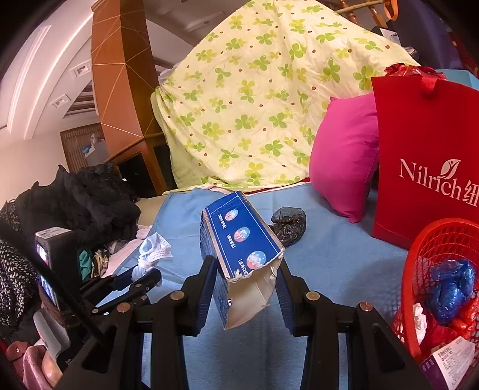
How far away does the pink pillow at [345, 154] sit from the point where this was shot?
16.2 inches from the camera.

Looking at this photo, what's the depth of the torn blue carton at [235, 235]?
4.4 inches or so.

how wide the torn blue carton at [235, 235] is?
Just about 1.5 inches.

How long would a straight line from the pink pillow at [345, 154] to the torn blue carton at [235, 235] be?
roughly 17.2 inches

